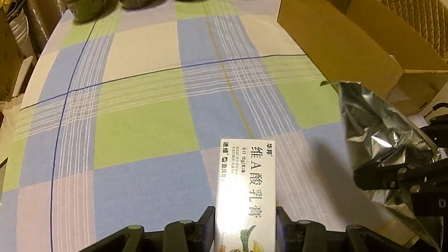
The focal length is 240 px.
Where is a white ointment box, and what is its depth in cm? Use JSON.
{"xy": [247, 193], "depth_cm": 16.0}
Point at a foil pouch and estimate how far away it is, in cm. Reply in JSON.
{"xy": [376, 130], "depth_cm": 17.0}
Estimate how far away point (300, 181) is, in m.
0.290
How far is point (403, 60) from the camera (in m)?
0.405
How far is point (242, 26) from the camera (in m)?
0.453
